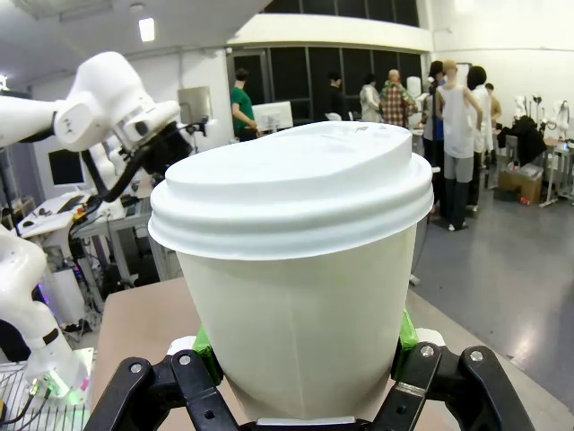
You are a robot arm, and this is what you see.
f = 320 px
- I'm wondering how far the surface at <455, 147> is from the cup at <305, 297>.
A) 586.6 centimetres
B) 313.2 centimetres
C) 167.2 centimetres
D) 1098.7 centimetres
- B
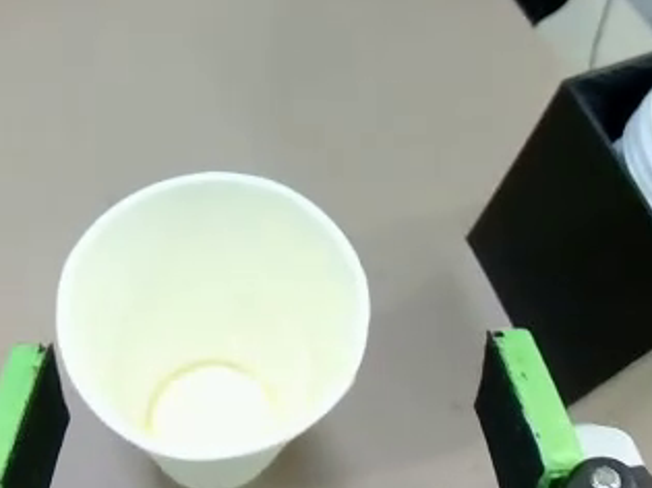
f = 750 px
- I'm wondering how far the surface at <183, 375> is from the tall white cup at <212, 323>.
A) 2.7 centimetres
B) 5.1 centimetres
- B
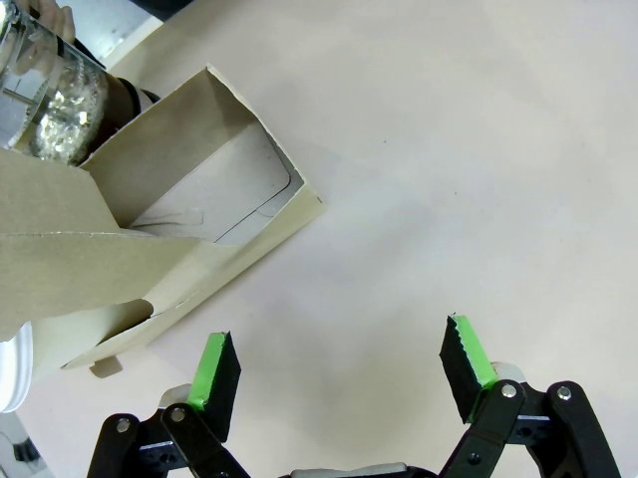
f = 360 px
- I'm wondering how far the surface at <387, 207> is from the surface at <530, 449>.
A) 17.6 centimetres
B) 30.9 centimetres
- A
